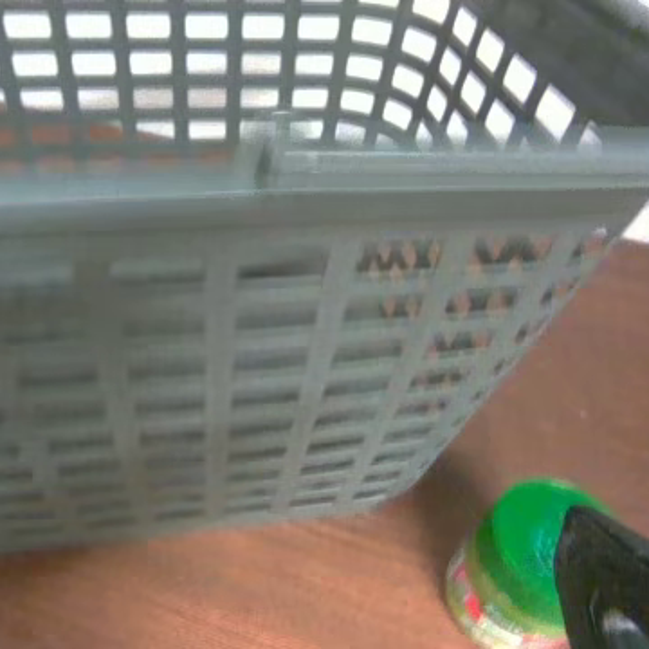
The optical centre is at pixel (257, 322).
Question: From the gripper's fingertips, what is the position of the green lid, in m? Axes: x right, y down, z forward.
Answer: (0.125, 0.068, 0.183)

